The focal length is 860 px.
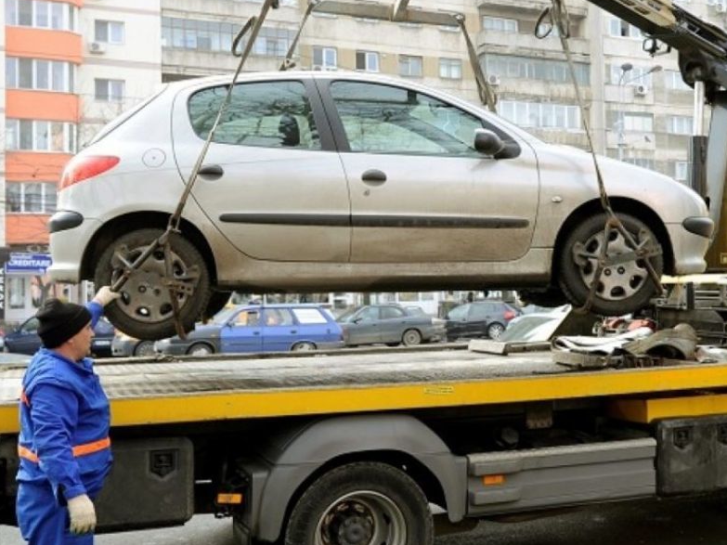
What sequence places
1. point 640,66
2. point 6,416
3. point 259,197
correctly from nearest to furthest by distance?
point 6,416 < point 259,197 < point 640,66

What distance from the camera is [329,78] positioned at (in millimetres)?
4938

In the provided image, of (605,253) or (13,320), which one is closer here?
(605,253)

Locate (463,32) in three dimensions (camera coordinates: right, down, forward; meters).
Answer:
(0.73, -1.76, 6.35)

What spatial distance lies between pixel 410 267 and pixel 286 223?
0.77m

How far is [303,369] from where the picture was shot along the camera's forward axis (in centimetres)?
541

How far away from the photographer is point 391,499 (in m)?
4.41

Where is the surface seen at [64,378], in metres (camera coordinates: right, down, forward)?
(-1.23, 0.44, 3.52)

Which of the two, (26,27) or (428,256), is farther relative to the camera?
(26,27)

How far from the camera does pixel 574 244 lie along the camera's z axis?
522 centimetres

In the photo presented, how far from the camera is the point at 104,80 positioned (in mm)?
35370

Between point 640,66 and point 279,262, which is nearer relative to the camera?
point 279,262

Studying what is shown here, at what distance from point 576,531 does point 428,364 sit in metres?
1.58

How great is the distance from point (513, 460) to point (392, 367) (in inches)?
46.1

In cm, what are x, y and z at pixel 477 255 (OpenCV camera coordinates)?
(66, -10, 505)

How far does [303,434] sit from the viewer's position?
4277 millimetres

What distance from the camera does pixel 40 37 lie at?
110 feet

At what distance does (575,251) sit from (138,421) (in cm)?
274

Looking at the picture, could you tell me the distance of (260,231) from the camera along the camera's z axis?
466 centimetres

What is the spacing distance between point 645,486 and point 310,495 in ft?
6.49

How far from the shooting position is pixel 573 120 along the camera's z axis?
134 feet

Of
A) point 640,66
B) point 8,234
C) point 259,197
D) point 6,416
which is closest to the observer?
point 6,416

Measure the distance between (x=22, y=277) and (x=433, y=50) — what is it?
2095cm
